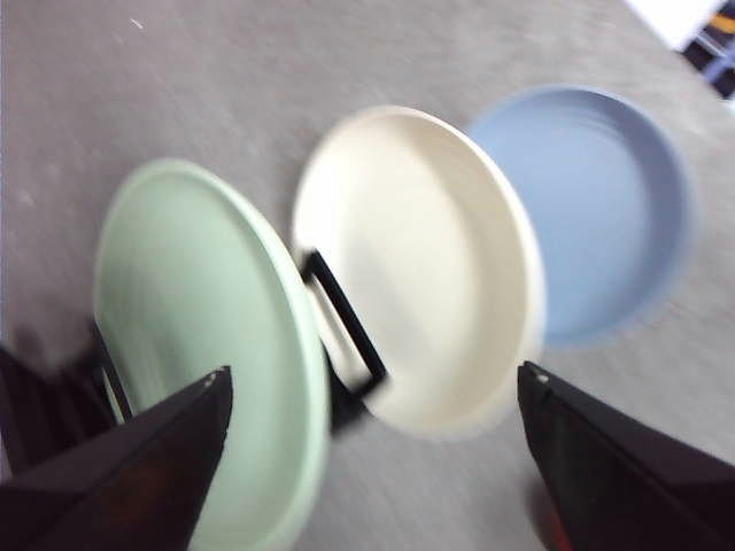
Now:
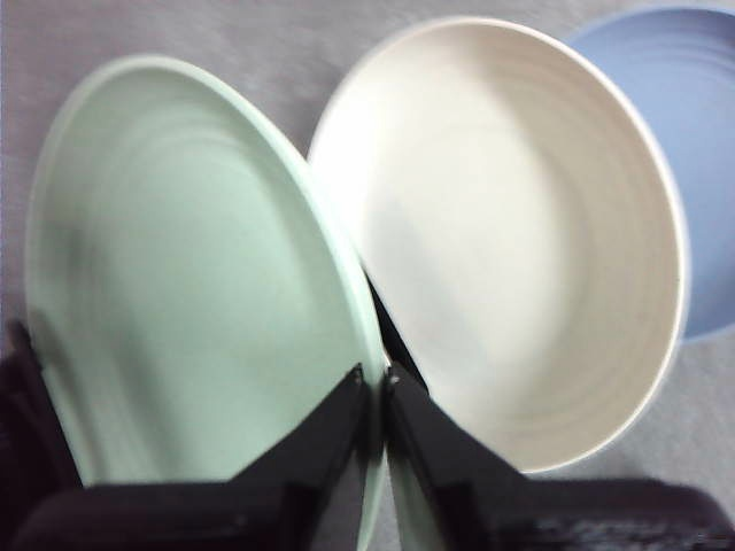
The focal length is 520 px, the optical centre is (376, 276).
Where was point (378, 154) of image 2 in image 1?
[346, 201]
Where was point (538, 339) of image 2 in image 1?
[459, 327]
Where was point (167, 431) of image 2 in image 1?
hidden
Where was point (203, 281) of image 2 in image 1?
[227, 283]
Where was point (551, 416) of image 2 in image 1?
[468, 380]
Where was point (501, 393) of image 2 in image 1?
[437, 369]
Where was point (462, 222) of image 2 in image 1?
[405, 247]
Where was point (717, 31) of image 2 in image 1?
[590, 105]
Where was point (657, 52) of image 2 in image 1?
[552, 121]
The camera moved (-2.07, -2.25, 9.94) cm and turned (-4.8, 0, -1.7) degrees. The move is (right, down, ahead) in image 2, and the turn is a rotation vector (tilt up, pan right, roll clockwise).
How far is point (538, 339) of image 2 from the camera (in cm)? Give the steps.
Match in image 1: (459, 327)
Lens distortion: small
Without the rotation = (459, 327) rotated by (4.8, 0, 1.7) degrees = (458, 286)
Parallax in x = 458 - 538 = -80 px
Pixels from centre = 458 - 376 = 82 px
Depth = (focal length * move right - pixels from centre * move ahead) / parallax = (520 * (-2.07) - 82 * 9.94) / (-80) = (-1076.4 - 815.08) / (-80) = -1891.48 / (-80) = 23.6 cm
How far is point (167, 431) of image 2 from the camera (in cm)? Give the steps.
Match in image 1: hidden, so can't triangulate
Depth by eye ~ 19.6 cm
